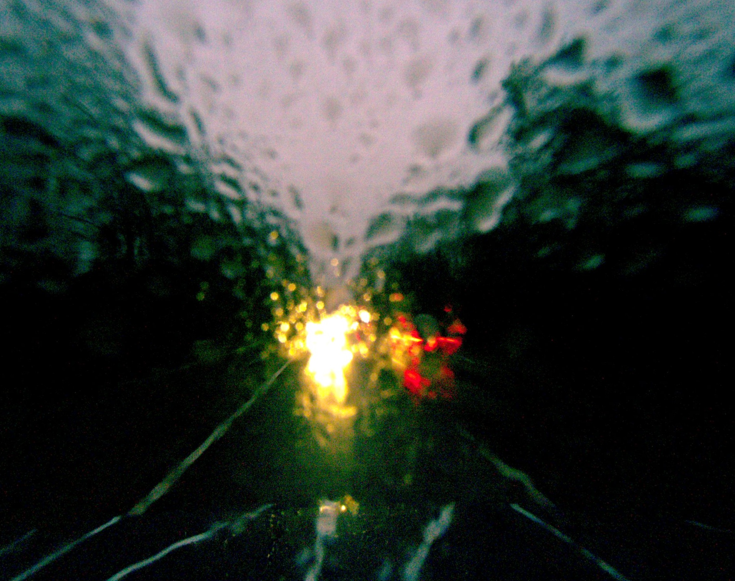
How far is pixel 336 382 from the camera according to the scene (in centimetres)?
937

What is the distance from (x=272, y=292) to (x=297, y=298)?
74.6 feet

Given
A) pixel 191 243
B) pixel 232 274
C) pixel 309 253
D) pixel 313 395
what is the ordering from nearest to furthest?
1. pixel 313 395
2. pixel 191 243
3. pixel 232 274
4. pixel 309 253

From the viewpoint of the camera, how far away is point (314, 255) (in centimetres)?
7782

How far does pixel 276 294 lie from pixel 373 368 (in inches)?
1917

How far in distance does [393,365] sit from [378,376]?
2.29m

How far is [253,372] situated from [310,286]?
63.1 m

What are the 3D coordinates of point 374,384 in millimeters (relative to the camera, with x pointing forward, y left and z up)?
(9023, -170, -2388)

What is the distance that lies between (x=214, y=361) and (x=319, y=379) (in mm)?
7642

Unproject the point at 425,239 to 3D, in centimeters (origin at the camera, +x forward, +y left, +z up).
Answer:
(6831, -1042, 918)

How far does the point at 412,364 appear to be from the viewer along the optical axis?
41.4 feet

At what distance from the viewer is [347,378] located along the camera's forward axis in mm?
9962

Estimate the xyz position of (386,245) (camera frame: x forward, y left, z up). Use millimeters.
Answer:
(78636, -3844, 9494)

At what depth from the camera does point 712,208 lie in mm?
17278

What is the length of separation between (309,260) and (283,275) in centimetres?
560

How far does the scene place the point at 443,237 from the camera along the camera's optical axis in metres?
69.3

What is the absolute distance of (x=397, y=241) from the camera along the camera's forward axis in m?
66.4

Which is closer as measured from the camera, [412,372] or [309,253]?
[412,372]

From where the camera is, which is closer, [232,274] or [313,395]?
[313,395]

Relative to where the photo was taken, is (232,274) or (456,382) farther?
(232,274)

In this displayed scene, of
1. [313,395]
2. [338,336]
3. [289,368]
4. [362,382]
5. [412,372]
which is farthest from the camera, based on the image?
[338,336]

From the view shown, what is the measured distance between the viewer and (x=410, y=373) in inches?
433

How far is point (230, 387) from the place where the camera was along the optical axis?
875 centimetres
